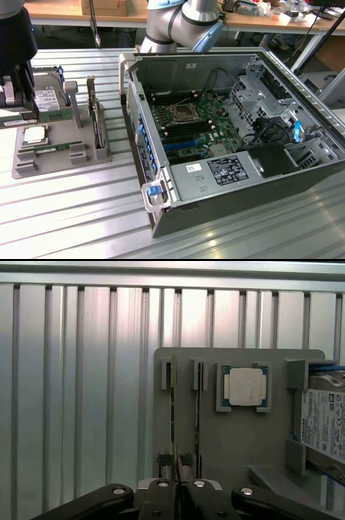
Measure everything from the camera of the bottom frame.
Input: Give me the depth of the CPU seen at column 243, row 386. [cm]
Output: 32.0 cm
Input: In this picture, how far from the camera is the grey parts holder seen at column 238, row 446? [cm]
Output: 33.8 cm
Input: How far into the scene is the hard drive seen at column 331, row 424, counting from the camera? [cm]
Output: 26.4 cm
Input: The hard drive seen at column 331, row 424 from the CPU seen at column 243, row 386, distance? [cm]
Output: 9.4 cm
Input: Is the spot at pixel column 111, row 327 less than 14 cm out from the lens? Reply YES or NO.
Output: NO
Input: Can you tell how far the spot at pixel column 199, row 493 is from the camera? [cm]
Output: 10.2 cm
